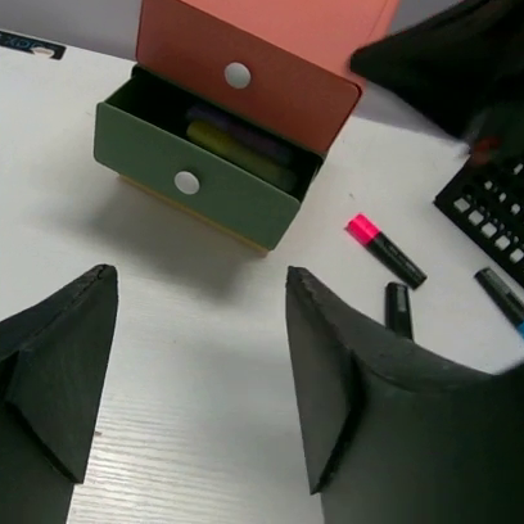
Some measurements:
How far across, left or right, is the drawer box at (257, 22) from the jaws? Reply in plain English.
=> For the drawer box at (257, 22): 3.5 centimetres right.
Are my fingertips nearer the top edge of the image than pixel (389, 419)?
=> Yep.
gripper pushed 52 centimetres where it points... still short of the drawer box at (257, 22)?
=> Nope.
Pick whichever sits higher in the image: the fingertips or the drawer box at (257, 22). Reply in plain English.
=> In the image, the drawer box at (257, 22) appears higher than the fingertips.
